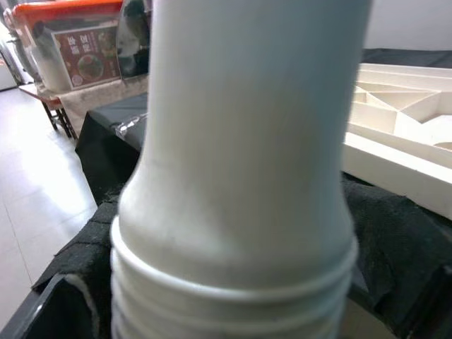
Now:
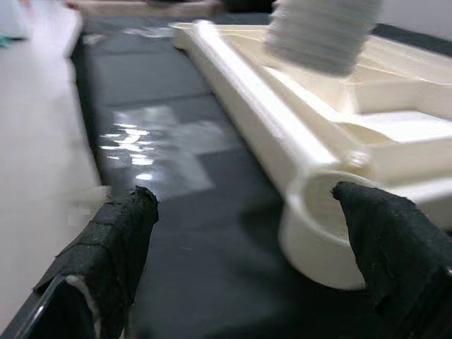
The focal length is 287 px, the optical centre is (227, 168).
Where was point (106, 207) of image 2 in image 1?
on the gripper
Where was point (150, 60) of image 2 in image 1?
hidden
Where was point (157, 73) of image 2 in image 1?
hidden
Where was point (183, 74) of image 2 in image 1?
hidden
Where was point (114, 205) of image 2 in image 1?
on the gripper
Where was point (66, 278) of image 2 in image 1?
on the gripper
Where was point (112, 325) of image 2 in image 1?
on the gripper
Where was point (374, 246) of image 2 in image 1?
on the gripper
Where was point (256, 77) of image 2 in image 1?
hidden
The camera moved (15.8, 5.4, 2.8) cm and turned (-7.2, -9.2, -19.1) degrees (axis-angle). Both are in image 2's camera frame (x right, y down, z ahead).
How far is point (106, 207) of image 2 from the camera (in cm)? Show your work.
Same point in image 1: it moves with the camera, so can't triangulate
Depth ~ 8.2 cm
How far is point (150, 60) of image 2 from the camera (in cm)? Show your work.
Same point in image 1: hidden, so can't triangulate
Depth ~ 42.0 cm
